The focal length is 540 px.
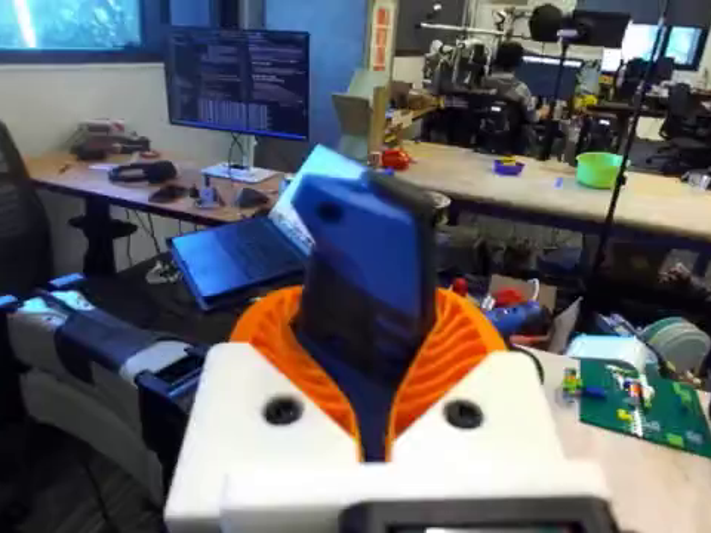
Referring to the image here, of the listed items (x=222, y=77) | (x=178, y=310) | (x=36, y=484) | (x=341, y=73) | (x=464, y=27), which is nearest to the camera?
(x=36, y=484)

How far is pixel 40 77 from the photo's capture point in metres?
2.061

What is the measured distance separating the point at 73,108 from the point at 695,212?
246.1cm

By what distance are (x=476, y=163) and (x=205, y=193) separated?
4.385ft

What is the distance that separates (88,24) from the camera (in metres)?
2.313

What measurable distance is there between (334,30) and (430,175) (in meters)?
1.083

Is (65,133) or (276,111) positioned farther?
(65,133)

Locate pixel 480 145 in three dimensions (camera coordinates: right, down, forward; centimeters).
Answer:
(65.2, -63.1, 281.6)

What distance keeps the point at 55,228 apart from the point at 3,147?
439 mm

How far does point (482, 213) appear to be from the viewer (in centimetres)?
203.0

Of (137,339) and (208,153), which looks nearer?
(137,339)

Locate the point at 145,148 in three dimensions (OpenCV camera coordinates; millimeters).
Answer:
(-848, -477, 2185)

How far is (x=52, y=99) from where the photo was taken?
211.5 centimetres

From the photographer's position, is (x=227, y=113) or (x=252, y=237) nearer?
(x=252, y=237)

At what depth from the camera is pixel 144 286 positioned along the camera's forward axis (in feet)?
8.879

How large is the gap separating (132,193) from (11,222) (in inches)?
14.85

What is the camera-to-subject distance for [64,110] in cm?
216.0

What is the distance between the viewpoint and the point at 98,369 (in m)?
0.423

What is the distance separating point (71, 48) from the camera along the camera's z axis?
7.416 feet

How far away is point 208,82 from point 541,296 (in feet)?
4.514

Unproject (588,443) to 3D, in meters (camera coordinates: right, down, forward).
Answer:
(0.281, 0.214, 0.655)

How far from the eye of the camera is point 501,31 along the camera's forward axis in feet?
18.780

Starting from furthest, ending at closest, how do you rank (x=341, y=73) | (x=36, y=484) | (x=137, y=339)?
1. (x=341, y=73)
2. (x=36, y=484)
3. (x=137, y=339)
